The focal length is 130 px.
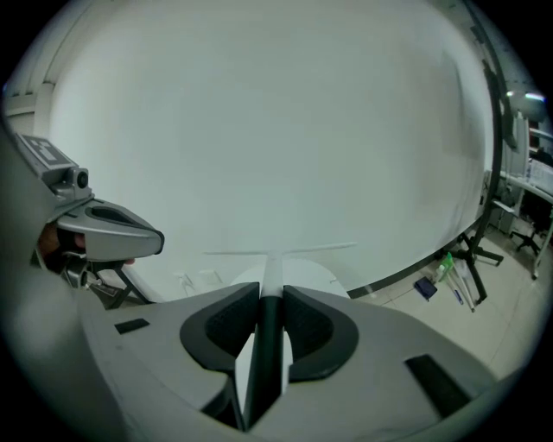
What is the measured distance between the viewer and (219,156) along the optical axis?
37.2cm

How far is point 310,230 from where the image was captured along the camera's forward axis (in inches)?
19.34

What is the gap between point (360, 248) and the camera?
538 mm

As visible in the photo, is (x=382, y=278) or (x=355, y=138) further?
(x=382, y=278)

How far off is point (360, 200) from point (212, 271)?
0.715m

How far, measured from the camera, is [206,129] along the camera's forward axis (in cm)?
33.3

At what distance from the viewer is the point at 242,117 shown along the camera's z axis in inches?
12.85

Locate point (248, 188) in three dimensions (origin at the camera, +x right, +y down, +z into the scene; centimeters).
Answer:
(-9.5, -10.2, 42.0)

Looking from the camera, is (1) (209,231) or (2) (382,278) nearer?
(1) (209,231)

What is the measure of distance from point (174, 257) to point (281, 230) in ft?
1.770

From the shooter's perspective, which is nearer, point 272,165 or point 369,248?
point 272,165

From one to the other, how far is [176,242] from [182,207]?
0.183 metres

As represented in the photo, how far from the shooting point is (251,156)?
1.239 ft

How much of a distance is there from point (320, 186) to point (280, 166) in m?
0.151

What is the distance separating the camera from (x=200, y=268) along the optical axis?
0.562 meters

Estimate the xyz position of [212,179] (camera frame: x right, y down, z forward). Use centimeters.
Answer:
(-21.4, -13.5, 40.1)

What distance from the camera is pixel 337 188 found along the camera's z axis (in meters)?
0.427

